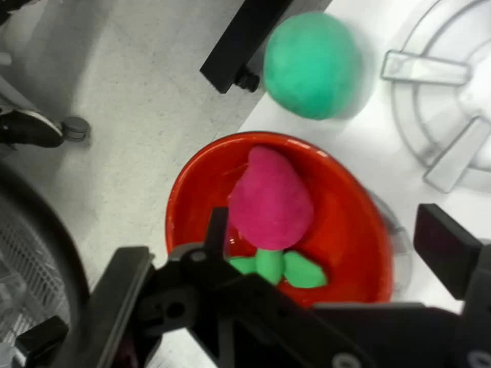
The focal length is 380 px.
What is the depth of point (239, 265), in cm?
30.9
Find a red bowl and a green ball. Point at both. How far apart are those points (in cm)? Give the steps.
Red bowl: pixel (346, 244), depth ~ 27.3 cm
Green ball: pixel (311, 69), depth ~ 22.4 cm
Offset across the image ~ 11.7 cm
Depth offset = 27.3 - 22.4 = 4.9 cm
Straight-line distance = sqrt(offset across the image**2 + depth offset**2) = sqrt(11.7**2 + 4.9**2) = 12.7 cm
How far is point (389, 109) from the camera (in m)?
0.26
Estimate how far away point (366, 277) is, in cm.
25.5
